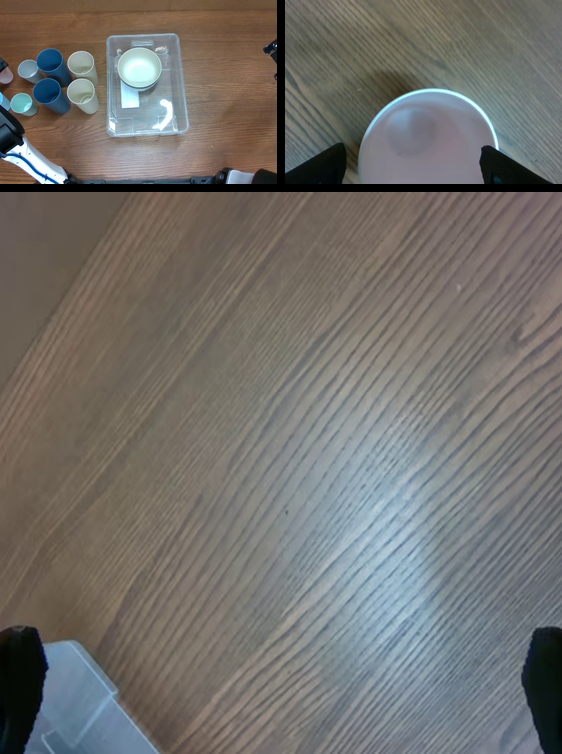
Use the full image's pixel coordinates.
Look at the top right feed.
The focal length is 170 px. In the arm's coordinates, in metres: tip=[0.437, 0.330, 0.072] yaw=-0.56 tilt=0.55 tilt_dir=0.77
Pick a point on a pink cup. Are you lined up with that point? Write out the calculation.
Pink cup: pixel (426, 138)
Spot straight below the gripper: (403, 131)
Offset right in the image ≈ 0.023 m
Offset up in the image ≈ -0.007 m
Image right, in the arm's axes = (cos(yaw), sin(yaw)) = (cos(-0.56), sin(-0.56)) = (0.847, -0.531)
Image up, in the arm's axes = (-sin(yaw), cos(yaw)) = (0.531, 0.847)
Move = offset right · image right + offset up · image up = 0.023 · (0.847, -0.531) + (-0.007) · (0.531, 0.847) = (0.016, -0.018) m
Target = tip + move = (0.437, 0.330) + (0.016, -0.018) = (0.453, 0.312) m
Distance to move = √(0.016² + (-0.018)²) = 0.024 m
Lined up (within 0.02 m)? 0.024 ≥ 0.02, so no
